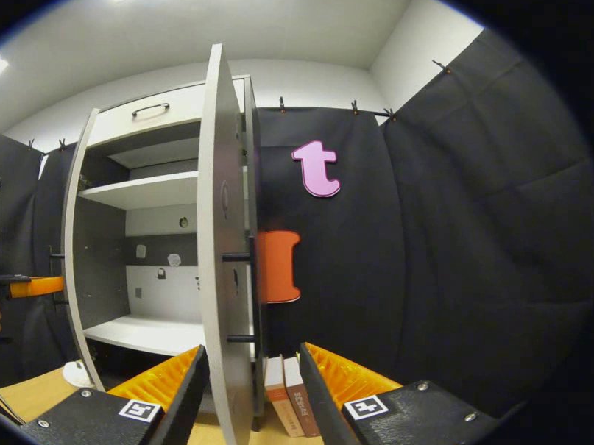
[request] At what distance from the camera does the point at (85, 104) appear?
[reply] That's 122.0 cm.
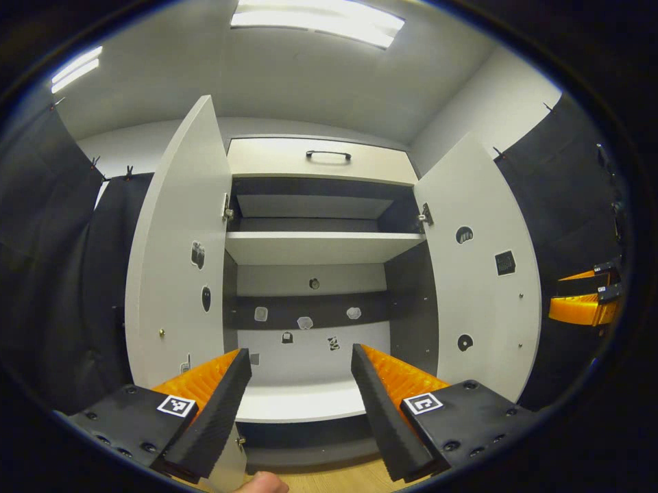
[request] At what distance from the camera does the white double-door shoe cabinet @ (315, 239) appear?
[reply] That's 45.4 cm.
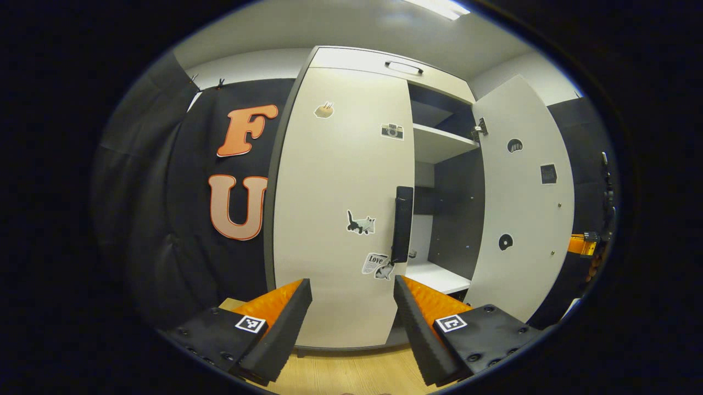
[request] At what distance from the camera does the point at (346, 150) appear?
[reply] That's 30.5 cm.
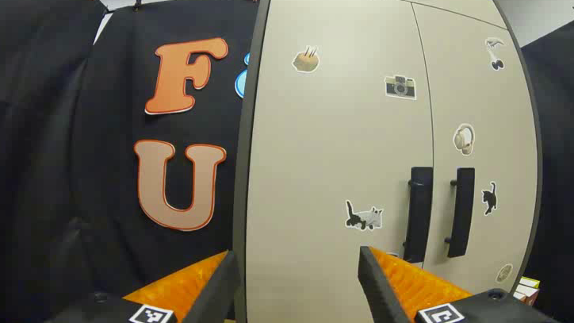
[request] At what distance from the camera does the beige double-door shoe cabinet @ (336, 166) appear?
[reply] That's 32.3 cm.
